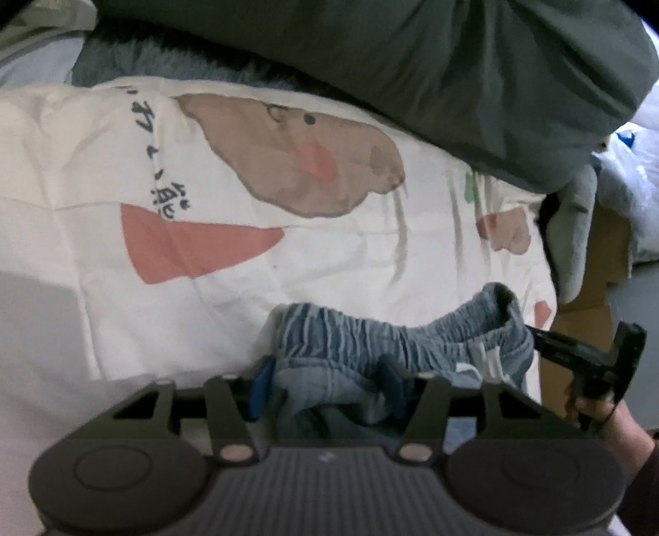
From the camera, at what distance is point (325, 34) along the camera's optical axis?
0.521ft

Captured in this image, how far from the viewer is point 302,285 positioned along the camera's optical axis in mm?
188

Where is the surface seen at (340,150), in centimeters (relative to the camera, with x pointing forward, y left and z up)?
(22.7, -1.0, 11.9)

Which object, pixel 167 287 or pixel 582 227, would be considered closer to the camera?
pixel 167 287

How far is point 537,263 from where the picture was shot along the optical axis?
438 mm

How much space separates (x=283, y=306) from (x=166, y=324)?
0.228 feet

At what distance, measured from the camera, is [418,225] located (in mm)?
283

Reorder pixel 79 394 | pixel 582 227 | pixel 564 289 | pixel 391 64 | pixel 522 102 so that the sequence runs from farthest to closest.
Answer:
pixel 564 289
pixel 582 227
pixel 522 102
pixel 391 64
pixel 79 394

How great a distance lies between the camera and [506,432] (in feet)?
0.20

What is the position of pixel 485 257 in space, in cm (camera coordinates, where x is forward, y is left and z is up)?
(37.2, -21.1, 5.4)

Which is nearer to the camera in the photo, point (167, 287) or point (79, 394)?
point (79, 394)

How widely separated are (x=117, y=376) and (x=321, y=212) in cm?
16.0

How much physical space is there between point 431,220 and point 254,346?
22.9 centimetres

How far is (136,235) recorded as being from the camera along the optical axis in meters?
0.12

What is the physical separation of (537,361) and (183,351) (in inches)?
27.22

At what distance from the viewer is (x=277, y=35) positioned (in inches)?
6.08

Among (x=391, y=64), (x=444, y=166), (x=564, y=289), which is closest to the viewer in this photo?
(x=391, y=64)

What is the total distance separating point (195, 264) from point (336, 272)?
0.319 ft

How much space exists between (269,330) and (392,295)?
11.4 cm

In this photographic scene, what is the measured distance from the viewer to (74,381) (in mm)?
90

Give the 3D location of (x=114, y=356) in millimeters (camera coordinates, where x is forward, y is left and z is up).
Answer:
(107, 90, -24)

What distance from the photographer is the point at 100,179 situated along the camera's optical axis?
4.24 inches

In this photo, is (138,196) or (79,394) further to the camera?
(138,196)
